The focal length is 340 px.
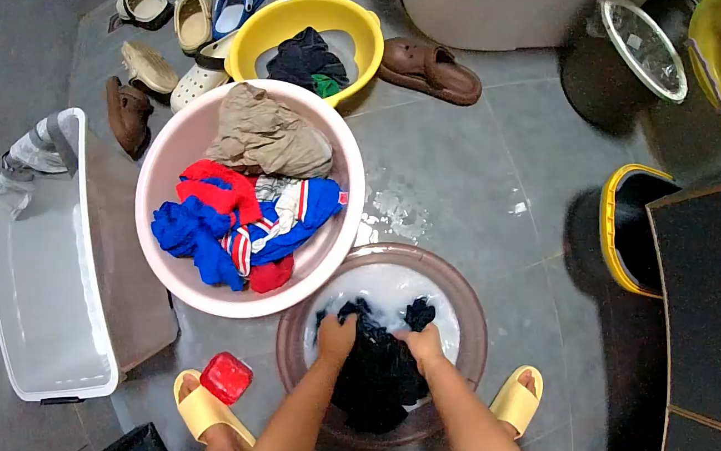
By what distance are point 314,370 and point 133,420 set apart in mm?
492

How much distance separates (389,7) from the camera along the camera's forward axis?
70.2 centimetres

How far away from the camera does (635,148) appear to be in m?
0.669

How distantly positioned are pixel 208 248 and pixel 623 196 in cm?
97.7

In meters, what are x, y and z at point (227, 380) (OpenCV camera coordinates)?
(-0.263, 0.306, 0.595)

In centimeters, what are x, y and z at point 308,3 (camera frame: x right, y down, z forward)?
(-10.2, -46.4, 59.7)

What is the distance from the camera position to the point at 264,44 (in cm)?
64.9

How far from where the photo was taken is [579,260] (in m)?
0.650

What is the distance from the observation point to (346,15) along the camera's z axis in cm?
60.6

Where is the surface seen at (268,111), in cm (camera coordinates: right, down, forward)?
(-14.7, -18.6, 52.1)

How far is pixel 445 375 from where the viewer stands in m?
0.438

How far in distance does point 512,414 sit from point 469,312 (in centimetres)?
24.9

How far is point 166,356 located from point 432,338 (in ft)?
1.773

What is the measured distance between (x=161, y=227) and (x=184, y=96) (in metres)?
0.293

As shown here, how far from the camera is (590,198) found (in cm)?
66.5

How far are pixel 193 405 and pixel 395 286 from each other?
18.01 inches

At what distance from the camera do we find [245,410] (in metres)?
0.609

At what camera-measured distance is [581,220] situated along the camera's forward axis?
2.166 ft
